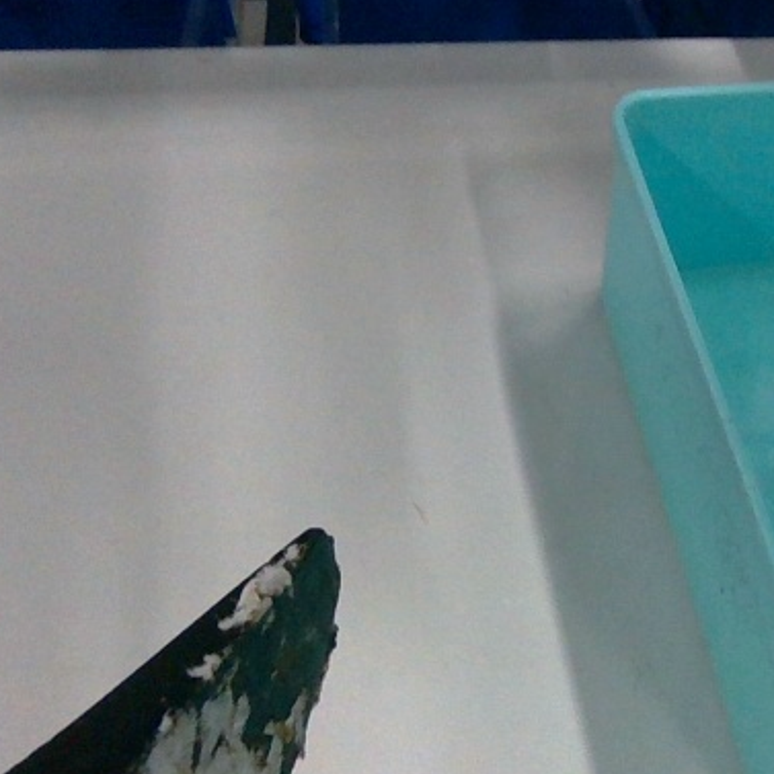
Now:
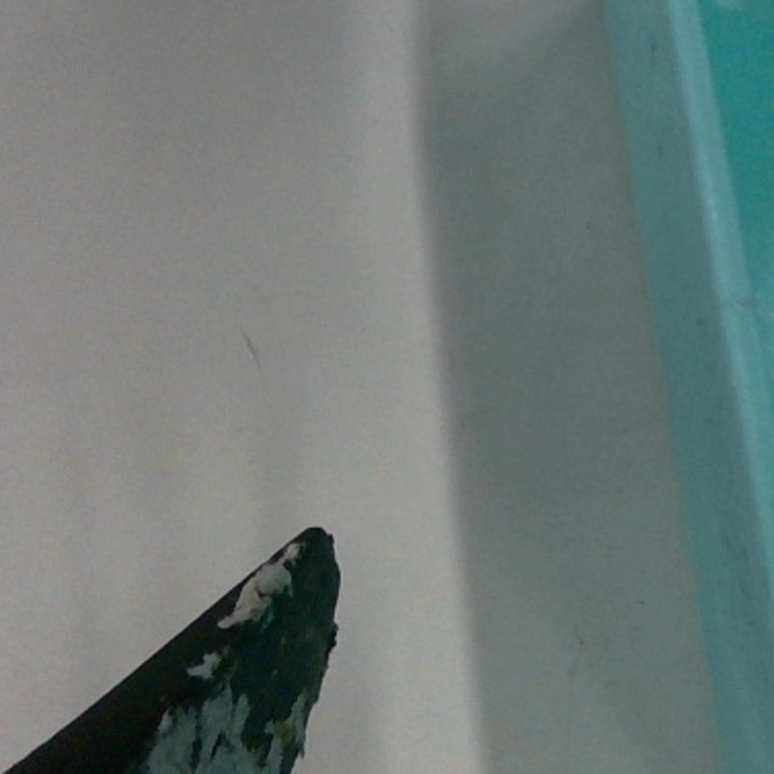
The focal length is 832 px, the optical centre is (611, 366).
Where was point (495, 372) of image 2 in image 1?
[566, 514]
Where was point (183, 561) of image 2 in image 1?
[392, 640]
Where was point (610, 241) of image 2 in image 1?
[623, 435]
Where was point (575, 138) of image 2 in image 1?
[595, 379]
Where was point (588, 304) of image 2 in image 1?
[615, 472]
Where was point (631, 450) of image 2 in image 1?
[651, 553]
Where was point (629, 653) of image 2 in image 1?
[667, 672]
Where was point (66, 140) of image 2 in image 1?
[295, 398]
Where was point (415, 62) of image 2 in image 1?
[497, 343]
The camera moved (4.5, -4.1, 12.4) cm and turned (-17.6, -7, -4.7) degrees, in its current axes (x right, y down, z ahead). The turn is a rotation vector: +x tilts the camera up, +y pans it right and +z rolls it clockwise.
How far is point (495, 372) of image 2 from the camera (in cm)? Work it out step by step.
In image 1: (566, 514)
Lens distortion: small
Corrected for the turn = (566, 514) rotated by (17.6, 7, 4.7) degrees = (667, 256)
Disparity in x = 667 - 495 = 172 px
Pixels from centre = 667 - 611 = 56 px
Depth = (focal length · move right - pixels from centre · move ahead) / disparity = (832 · 4.5 - 56 · 12.4) / 172 = (3744 - 694.4) / 172 = 3049.6 / 172 = 17.7 cm
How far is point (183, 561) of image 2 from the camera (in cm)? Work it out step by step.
In image 1: (392, 640)
Lens distortion: small
Corrected for the turn = (392, 640) rotated by (17.6, 7, 4.7) degrees = (496, 359)
Disparity in x = 496 - 183 = 313 px
Pixels from centre = 496 - 611 = -115 px
Depth = (focal length · move right - pixels from centre · move ahead) / disparity = (832 · 4.5 - (-115) · 12.4) / 313 = (3744 - (-1426)) / 313 = 5170 / 313 = 16.5 cm
